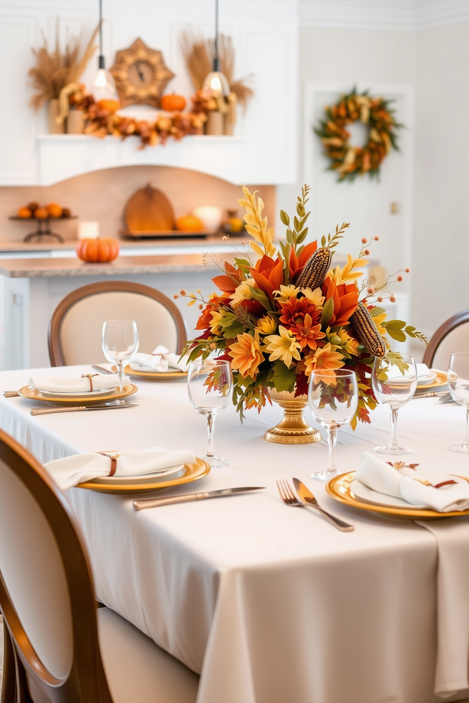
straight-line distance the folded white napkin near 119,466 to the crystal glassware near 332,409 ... 0.37 meters
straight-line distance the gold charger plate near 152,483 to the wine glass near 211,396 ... 0.20 meters
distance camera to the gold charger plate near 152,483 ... 2.17 meters
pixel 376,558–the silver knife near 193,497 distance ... 0.36 meters
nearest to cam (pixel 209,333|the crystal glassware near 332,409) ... the crystal glassware near 332,409
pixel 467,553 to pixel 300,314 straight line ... 0.63 meters
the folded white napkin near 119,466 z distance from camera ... 2.19 meters
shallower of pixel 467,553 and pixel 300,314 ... pixel 467,553
